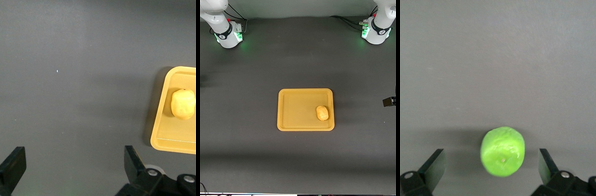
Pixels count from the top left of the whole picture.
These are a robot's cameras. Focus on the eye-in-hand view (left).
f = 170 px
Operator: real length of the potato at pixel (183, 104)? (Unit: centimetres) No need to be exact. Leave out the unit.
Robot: 8
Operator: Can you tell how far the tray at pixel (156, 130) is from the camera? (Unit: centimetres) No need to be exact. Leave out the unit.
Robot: 51
